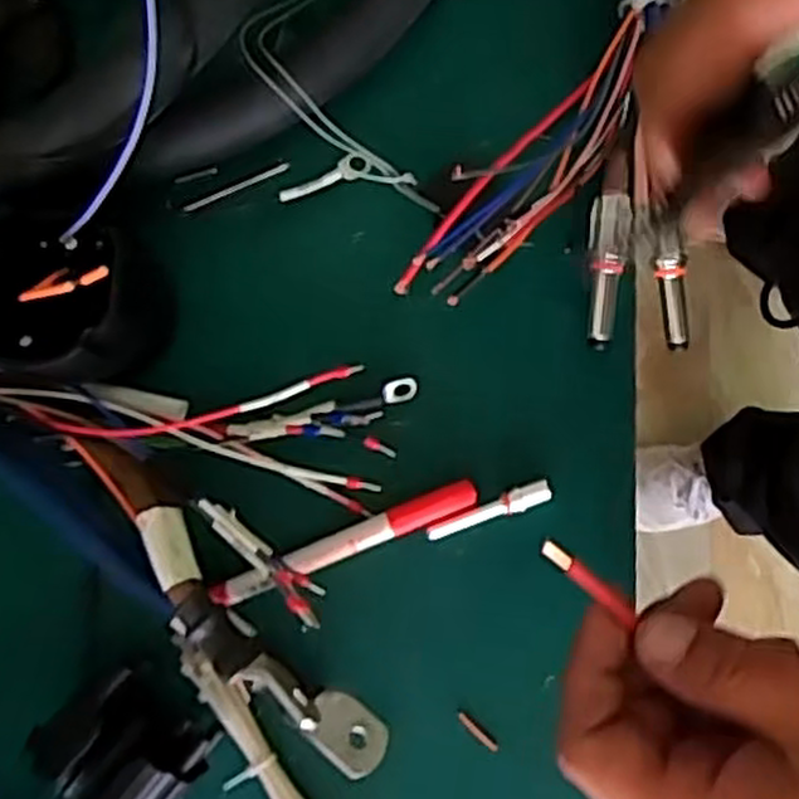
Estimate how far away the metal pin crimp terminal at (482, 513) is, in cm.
40.9
